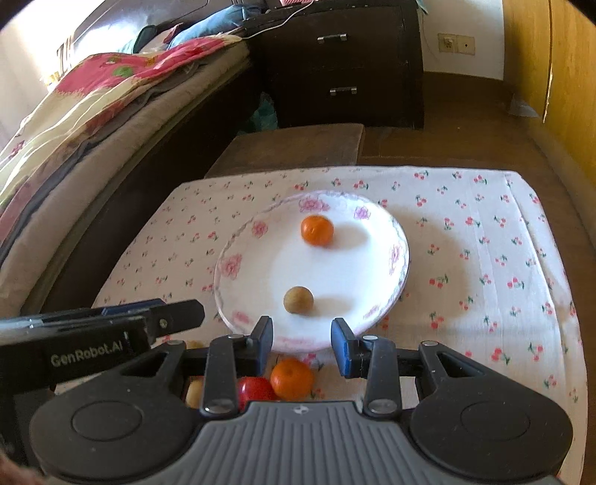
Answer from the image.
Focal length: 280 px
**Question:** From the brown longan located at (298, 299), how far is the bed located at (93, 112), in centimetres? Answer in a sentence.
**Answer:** Between the brown longan located at (298, 299) and the bed located at (93, 112), the distance is 48.8 centimetres.

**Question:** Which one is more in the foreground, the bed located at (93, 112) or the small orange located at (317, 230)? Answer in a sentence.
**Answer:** Of the bed located at (93, 112) and the small orange located at (317, 230), the one in front from the camera's view is the small orange.

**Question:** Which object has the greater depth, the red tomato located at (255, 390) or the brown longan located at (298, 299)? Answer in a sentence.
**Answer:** Of the red tomato located at (255, 390) and the brown longan located at (298, 299), the more remote from the camera is the brown longan.

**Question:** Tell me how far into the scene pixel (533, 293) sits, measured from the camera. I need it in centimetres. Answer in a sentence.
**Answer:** The camera's distance to pixel (533, 293) comes out to 19.1 centimetres.

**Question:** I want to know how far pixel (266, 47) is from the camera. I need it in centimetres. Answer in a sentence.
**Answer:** From where the picture was taken, pixel (266, 47) is about 70.4 centimetres away.

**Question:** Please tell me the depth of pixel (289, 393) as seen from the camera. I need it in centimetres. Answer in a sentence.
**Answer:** The estimated depth of pixel (289, 393) from the camera is 19.4 centimetres.

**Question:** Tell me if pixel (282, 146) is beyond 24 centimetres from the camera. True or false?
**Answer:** True

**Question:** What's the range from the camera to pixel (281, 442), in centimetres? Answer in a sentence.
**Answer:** Pixel (281, 442) appears at a camera distance of 4.7 centimetres.

